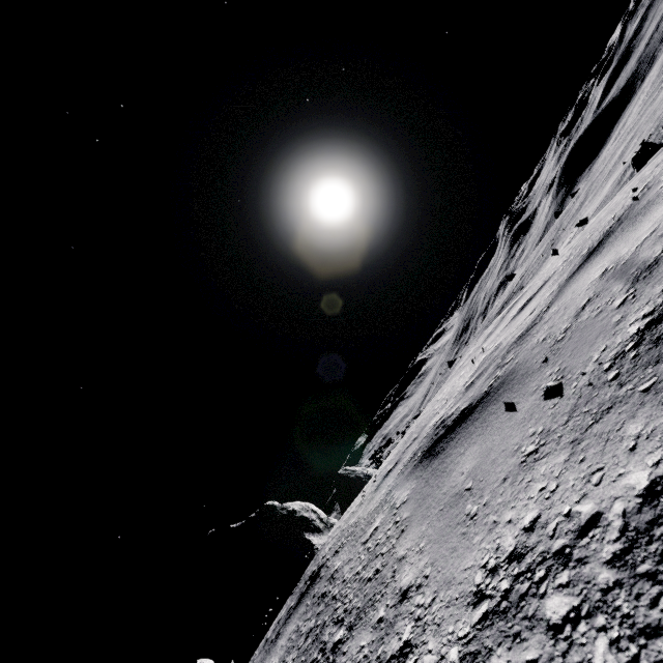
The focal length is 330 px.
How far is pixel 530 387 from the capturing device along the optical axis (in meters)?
1.63

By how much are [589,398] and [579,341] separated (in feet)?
1.55

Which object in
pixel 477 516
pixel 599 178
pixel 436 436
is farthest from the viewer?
pixel 599 178

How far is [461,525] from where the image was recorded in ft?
4.36

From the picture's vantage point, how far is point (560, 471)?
3.29 ft

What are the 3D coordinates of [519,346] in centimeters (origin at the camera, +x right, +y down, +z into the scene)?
(133, 11, 234)

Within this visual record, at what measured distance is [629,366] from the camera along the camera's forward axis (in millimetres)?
1049

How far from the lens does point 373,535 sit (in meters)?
2.39

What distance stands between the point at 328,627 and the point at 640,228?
2.85 m

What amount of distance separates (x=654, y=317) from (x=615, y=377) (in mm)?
252

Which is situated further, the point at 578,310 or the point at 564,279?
the point at 564,279

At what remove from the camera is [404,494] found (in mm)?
2373

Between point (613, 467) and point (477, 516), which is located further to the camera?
point (477, 516)

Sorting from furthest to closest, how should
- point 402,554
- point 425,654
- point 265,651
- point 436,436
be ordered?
point 265,651
point 436,436
point 402,554
point 425,654

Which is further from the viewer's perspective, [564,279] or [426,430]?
[426,430]

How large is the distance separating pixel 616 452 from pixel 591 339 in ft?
2.33

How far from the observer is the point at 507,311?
182 inches

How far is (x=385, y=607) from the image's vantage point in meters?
1.45

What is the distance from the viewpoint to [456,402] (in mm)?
2971

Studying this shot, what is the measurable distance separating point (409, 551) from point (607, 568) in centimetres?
113

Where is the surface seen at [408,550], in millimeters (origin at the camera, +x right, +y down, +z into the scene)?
(381, 1082, 1638)

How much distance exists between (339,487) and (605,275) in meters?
9.23

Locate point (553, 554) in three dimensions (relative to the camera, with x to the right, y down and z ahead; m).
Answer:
(0.55, 0.55, 0.82)
